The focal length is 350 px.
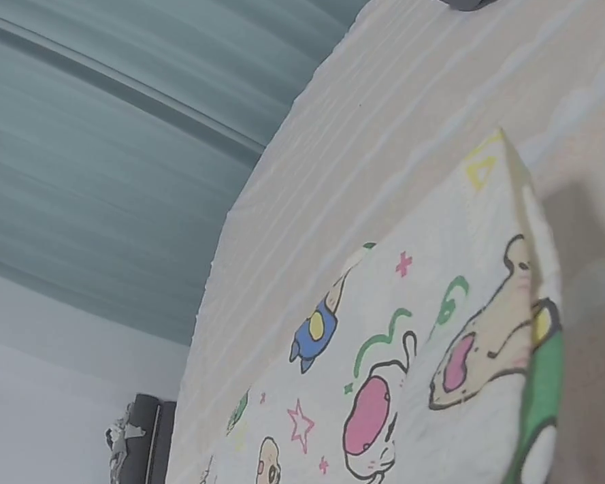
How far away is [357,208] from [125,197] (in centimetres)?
178.8

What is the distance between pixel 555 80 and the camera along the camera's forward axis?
138mm

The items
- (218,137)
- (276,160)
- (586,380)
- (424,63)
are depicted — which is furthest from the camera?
(218,137)

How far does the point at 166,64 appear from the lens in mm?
1418

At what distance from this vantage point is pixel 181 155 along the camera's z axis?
165.4 centimetres

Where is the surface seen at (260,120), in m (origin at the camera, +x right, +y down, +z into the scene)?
(-0.192, -0.510, 1.543)

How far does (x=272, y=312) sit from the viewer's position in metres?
0.381

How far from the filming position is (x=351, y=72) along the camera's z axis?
60.1cm

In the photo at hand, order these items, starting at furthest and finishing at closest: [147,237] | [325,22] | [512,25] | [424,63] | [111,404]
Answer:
1. [111,404]
2. [147,237]
3. [325,22]
4. [424,63]
5. [512,25]

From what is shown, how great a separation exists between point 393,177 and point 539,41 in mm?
130

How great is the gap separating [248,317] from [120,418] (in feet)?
8.055

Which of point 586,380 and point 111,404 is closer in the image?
point 586,380

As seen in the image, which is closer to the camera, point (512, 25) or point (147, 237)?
point (512, 25)

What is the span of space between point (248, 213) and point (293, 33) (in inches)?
32.12

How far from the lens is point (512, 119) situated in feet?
0.509

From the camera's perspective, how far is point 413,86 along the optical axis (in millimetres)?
302

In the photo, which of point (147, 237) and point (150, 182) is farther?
point (147, 237)

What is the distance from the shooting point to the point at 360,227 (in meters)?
0.261

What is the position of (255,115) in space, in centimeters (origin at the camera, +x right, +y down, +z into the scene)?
(-21.1, -52.6, 153.1)

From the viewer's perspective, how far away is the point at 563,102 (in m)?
0.127

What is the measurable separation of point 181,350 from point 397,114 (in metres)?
2.550

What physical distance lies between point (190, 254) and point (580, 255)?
80.35 inches

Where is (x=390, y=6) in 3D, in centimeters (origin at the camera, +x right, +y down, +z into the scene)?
(13.9, -47.5, 64.7)
